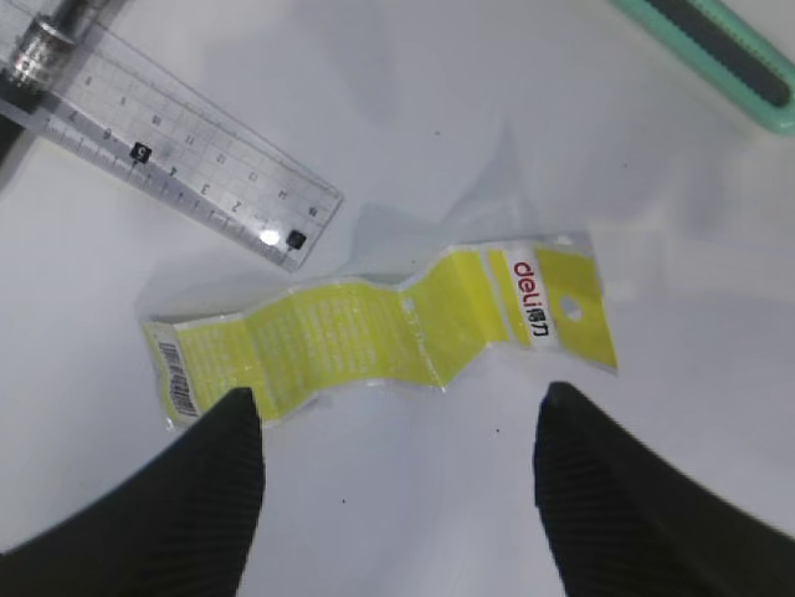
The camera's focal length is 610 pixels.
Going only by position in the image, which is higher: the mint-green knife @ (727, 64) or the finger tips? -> the mint-green knife @ (727, 64)
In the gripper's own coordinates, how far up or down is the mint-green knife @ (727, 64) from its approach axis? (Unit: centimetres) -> up by 5.7cm
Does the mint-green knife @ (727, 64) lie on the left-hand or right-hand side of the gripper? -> right
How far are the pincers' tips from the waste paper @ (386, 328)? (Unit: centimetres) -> ~6.3cm
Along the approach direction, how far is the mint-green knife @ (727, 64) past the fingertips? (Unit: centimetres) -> ~7.1cm
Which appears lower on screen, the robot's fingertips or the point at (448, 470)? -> the point at (448, 470)
